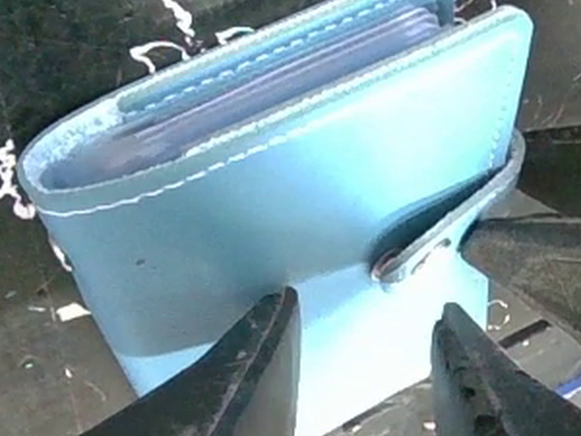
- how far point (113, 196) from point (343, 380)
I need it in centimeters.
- About 8.0 centimeters
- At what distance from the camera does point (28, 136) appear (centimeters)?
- About 12.1 centimeters
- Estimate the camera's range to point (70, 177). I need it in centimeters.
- About 11.8 centimeters
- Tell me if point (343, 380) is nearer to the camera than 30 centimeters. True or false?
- True
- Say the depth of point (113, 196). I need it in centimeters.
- About 11.6 centimeters
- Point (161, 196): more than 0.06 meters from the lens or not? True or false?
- True
